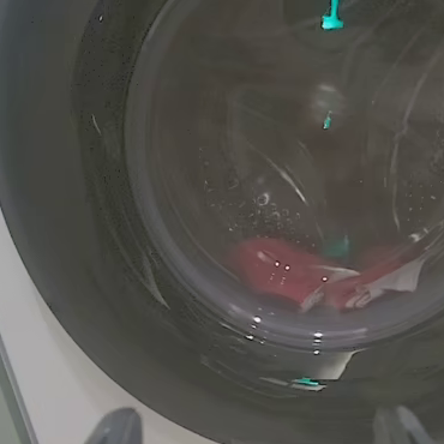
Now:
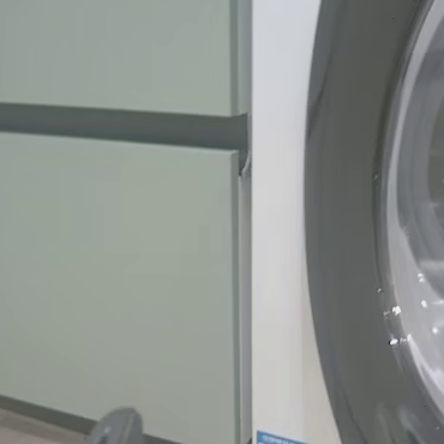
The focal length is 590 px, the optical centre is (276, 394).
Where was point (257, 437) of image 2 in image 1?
out of view
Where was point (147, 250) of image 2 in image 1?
out of view
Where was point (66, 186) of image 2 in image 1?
out of view
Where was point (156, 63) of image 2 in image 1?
out of view
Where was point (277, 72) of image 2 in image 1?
out of view
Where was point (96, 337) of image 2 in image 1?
out of view
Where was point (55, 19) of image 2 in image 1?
out of view
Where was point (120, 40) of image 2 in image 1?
out of view
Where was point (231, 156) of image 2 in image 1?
out of view
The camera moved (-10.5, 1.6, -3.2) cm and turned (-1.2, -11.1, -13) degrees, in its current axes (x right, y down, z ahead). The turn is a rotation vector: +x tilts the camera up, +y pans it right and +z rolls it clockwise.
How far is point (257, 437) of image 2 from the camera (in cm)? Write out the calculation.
In image 1: out of view, so can't triangulate
Depth by eye ≈ 74.4 cm
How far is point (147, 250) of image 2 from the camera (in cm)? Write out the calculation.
In image 1: out of view, so can't triangulate
Depth by eye ≈ 68.0 cm
